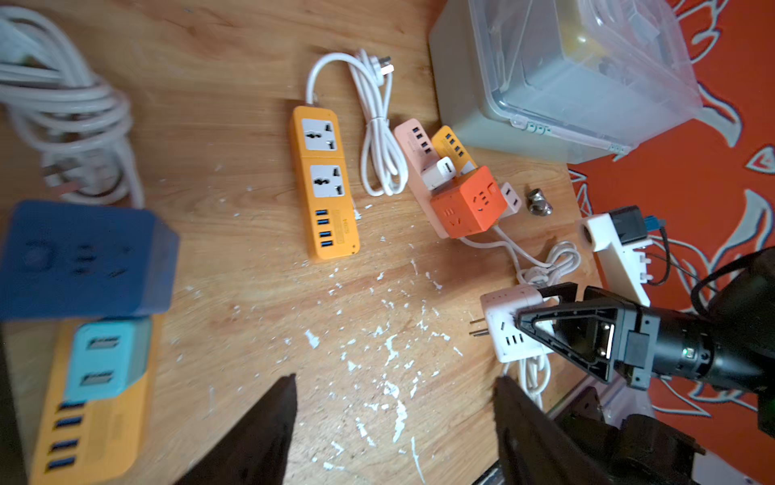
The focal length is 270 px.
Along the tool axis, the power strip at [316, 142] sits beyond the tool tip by twenty-four centimetres.
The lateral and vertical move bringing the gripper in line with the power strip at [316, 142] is eight centimetres left and four centimetres up.
